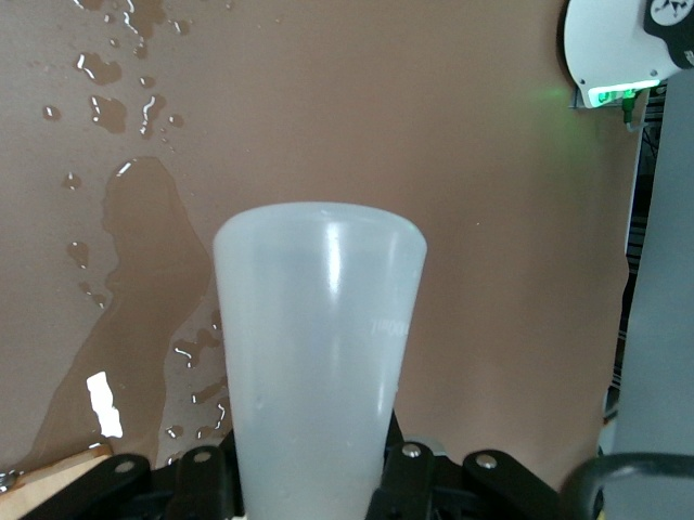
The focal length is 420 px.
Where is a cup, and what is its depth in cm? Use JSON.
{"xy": [319, 276], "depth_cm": 11.4}
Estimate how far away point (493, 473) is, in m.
0.104
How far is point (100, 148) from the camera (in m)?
0.300
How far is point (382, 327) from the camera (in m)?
0.123
